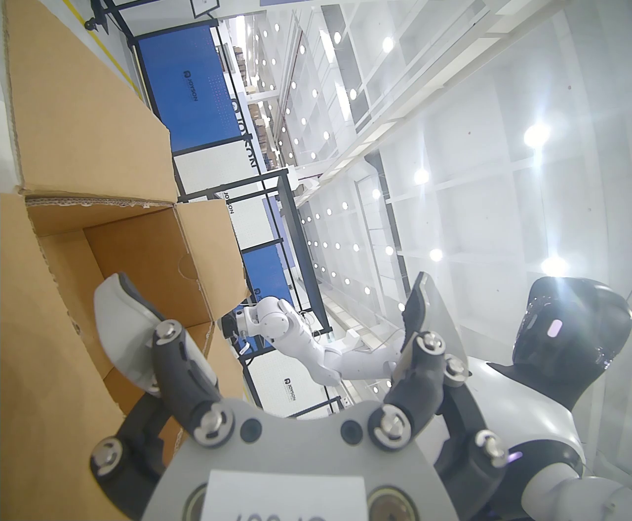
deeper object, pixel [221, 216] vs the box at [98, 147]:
pixel [221, 216]
